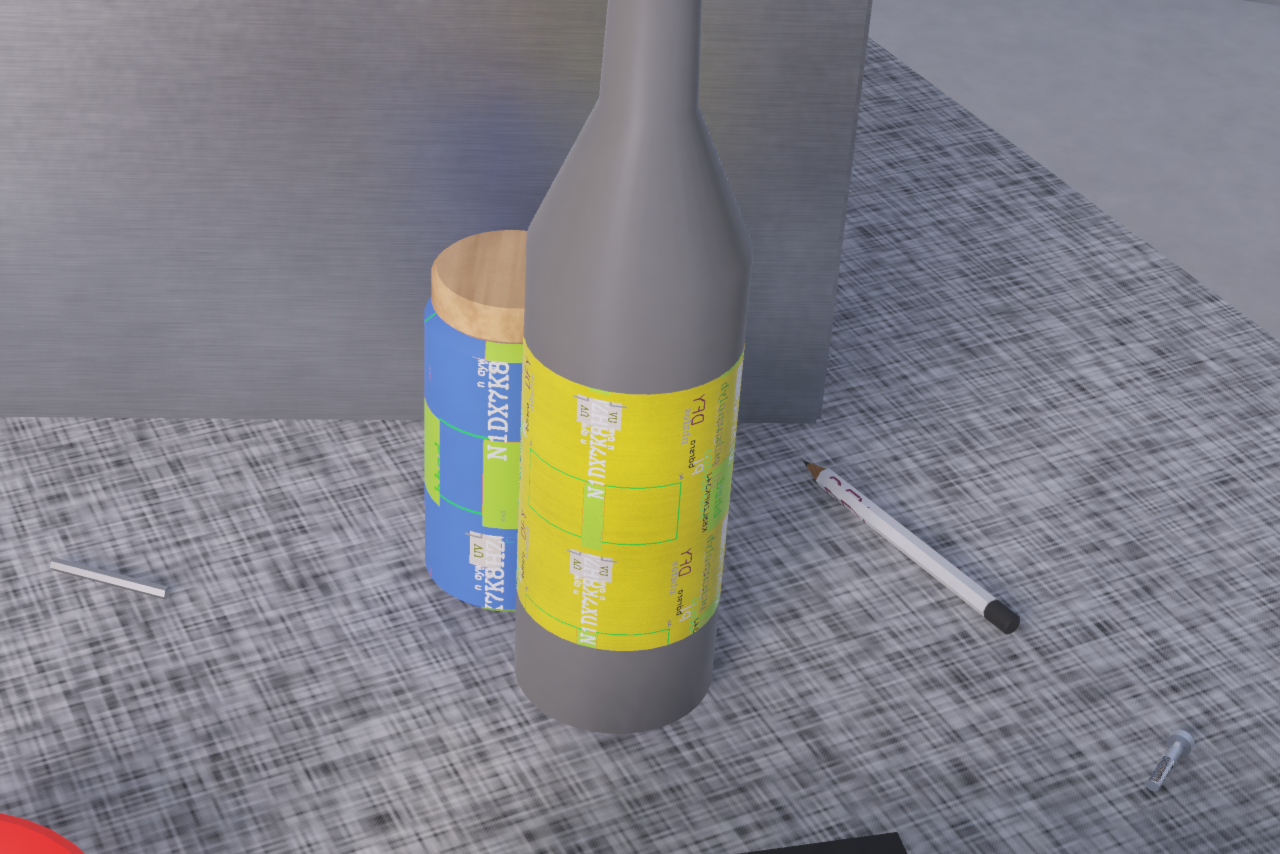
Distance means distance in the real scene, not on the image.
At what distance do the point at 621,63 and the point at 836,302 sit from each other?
0.41 meters

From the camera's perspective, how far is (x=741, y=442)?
946 mm

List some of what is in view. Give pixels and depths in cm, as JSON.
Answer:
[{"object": "pencil", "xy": [916, 549], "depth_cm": 87.5}]

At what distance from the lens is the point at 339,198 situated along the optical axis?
88.1 centimetres

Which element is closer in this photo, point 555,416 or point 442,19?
point 555,416

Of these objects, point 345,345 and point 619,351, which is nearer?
point 619,351

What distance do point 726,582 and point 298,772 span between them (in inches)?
7.75

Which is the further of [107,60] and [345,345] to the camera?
[345,345]

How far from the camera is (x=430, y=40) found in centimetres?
84.4

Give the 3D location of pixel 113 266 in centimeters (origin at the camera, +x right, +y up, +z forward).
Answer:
(-22.0, 6.7, 89.2)

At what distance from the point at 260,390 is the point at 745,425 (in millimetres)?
215

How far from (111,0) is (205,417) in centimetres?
19.7

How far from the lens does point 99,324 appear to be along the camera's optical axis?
0.91 m

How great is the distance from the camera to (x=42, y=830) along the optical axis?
665 millimetres

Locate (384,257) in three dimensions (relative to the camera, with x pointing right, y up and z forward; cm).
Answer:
(-10.8, 7.1, 89.8)

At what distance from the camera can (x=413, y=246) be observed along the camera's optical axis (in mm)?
896

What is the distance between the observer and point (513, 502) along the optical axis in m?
0.80

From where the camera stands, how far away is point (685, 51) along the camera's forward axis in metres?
0.66
